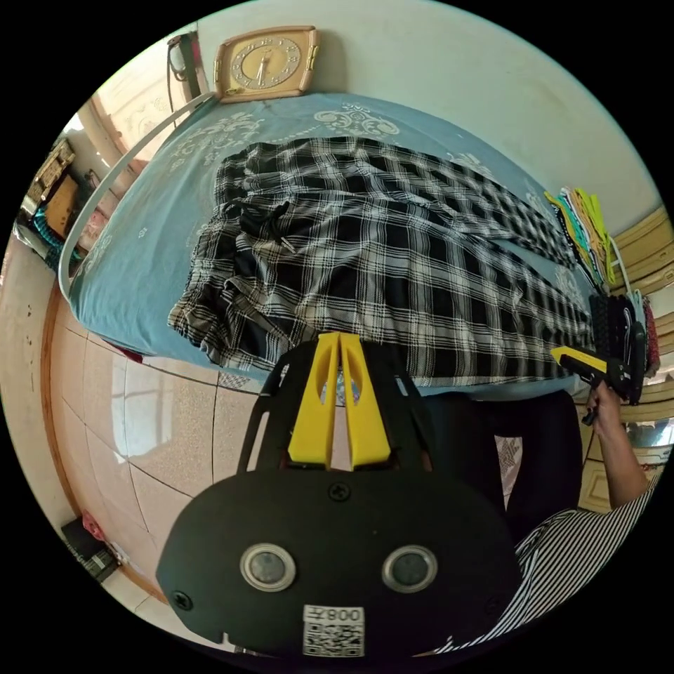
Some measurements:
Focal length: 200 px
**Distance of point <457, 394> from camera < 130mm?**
No

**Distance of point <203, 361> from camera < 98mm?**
No

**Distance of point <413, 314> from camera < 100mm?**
No

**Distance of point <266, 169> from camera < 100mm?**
No

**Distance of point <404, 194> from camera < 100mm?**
No

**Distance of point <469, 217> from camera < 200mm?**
No

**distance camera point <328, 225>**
261mm

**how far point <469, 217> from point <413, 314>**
297mm

